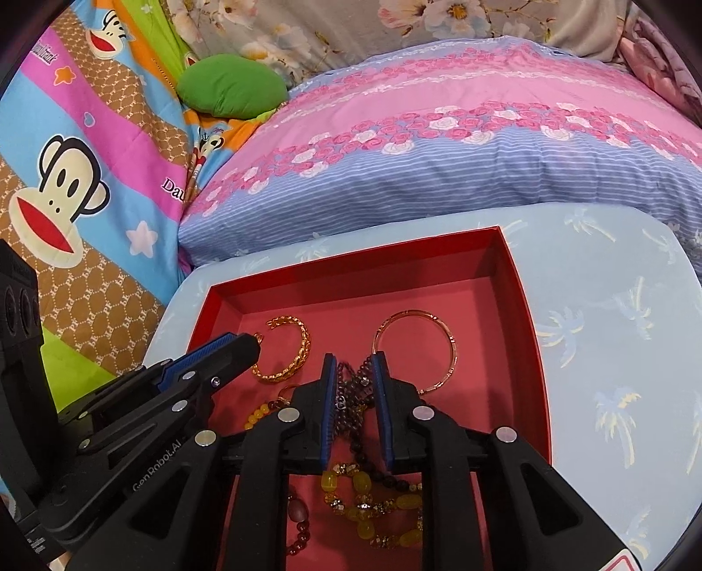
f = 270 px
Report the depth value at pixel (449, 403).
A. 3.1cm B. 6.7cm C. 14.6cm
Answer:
C. 14.6cm
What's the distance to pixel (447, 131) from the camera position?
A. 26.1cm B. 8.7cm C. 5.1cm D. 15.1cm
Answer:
A. 26.1cm
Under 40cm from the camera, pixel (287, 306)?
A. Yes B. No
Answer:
A. Yes
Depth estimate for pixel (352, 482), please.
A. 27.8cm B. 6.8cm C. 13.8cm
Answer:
C. 13.8cm
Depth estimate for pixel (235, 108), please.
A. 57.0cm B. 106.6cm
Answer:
A. 57.0cm
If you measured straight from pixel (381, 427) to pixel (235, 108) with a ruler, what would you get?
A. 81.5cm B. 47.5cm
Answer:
A. 81.5cm
